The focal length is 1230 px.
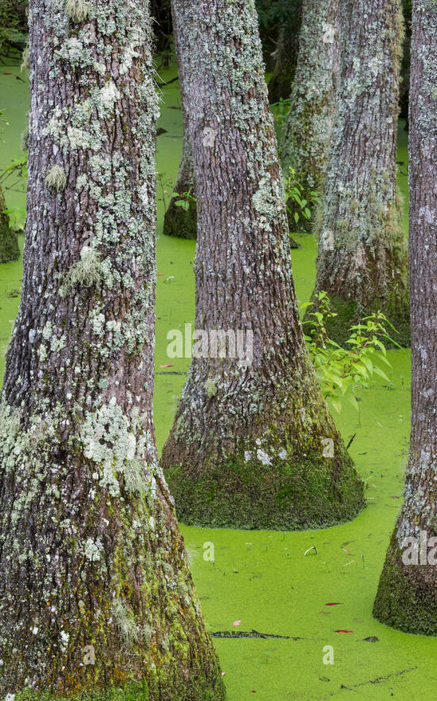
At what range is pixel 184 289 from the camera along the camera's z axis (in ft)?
35.4

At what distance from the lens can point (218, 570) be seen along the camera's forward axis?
234 inches

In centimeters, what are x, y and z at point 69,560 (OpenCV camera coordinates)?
(-50, 71, 412)

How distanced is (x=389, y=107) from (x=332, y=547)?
420cm

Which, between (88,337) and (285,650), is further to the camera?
(285,650)

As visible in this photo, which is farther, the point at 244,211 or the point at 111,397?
the point at 244,211

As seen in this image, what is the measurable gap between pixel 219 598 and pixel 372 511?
140 cm

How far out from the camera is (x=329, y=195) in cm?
945

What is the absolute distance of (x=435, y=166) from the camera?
16.8ft

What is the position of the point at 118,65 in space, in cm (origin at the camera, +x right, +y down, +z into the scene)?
(-34, -95, 414)

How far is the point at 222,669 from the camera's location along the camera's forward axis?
499cm

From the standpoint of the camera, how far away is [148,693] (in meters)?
4.14

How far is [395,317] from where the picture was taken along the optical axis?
9504 millimetres

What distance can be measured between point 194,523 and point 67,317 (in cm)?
258

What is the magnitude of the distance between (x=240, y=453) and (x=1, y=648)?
256cm

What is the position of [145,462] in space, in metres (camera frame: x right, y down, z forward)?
(-0.26, 0.39, 4.31)

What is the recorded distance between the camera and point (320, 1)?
43.2 ft

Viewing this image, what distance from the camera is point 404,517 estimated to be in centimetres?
539

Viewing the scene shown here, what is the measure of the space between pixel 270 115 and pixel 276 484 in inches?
76.8

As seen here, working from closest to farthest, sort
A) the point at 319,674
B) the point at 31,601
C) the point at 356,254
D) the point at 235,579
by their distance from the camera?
the point at 31,601
the point at 319,674
the point at 235,579
the point at 356,254

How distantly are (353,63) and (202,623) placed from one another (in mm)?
5777

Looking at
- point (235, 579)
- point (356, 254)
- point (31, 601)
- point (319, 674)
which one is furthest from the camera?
point (356, 254)
